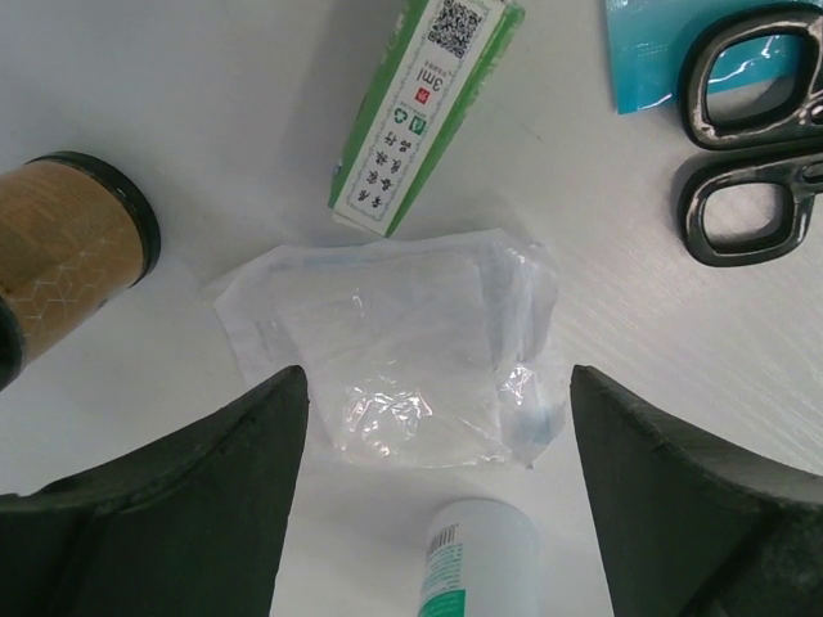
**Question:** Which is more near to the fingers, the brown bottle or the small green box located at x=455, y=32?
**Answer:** the small green box

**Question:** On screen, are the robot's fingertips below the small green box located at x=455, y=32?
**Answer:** yes

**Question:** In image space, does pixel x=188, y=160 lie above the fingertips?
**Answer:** yes

